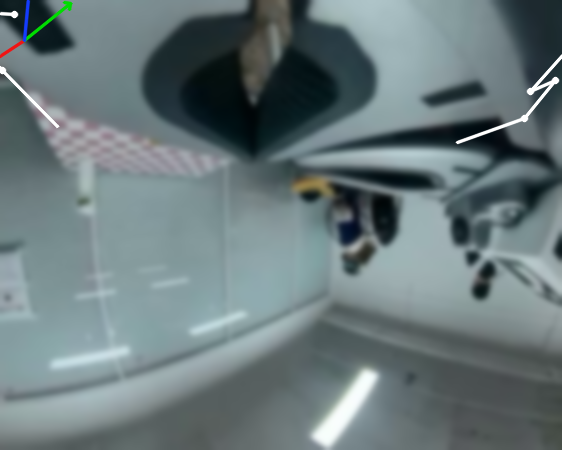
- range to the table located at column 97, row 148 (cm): 67
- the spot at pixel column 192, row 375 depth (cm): 139
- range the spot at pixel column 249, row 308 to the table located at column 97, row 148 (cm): 194
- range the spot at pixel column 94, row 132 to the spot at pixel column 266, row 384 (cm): 317
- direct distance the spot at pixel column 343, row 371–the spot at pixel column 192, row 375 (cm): 262
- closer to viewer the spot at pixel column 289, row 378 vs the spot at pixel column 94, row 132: spot at pixel column 94, row 132
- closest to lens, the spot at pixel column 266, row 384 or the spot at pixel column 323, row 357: spot at pixel column 266, row 384
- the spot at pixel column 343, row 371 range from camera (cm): 273
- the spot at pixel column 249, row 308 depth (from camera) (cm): 196
